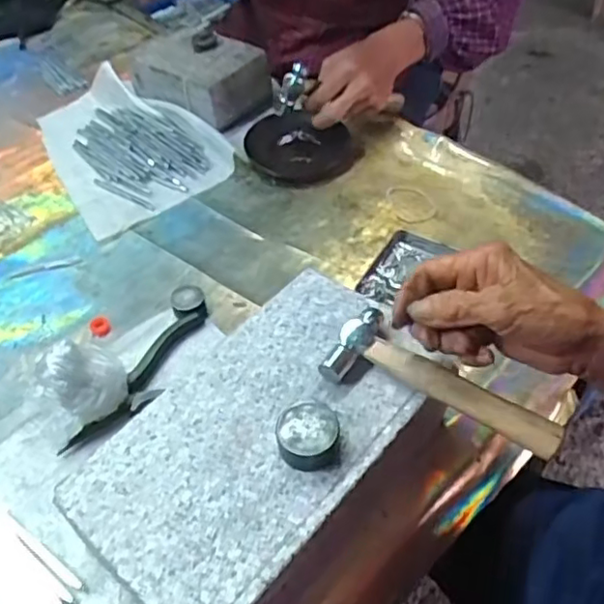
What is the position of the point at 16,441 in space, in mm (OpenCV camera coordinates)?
(-227, 111, 487)

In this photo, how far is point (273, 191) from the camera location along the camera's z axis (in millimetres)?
685

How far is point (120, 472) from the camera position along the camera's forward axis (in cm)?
37.9

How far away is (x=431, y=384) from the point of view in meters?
0.388

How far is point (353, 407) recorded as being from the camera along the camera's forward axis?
39.8 cm

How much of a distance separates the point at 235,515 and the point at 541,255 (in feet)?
1.264

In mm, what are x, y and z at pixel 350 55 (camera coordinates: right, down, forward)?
(53, -271, 678)

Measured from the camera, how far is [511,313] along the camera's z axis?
334 millimetres

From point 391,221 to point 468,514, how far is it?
294 millimetres

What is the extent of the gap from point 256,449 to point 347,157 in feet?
1.395

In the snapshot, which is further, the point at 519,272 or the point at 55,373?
the point at 55,373

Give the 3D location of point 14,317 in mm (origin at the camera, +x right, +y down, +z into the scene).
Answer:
(-275, 15, 587)

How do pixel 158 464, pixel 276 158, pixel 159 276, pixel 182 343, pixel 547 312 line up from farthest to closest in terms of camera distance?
pixel 276 158
pixel 159 276
pixel 182 343
pixel 158 464
pixel 547 312

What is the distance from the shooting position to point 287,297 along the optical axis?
0.467 metres

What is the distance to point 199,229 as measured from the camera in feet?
2.130

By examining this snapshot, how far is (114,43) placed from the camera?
977 millimetres

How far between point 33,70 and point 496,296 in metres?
0.872

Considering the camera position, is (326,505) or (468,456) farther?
(468,456)

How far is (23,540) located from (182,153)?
0.467 m

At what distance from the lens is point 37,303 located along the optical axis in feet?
1.960

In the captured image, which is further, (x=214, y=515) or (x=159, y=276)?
(x=159, y=276)

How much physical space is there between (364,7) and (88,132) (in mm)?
443

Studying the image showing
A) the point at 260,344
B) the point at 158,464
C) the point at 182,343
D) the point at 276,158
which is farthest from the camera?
the point at 276,158
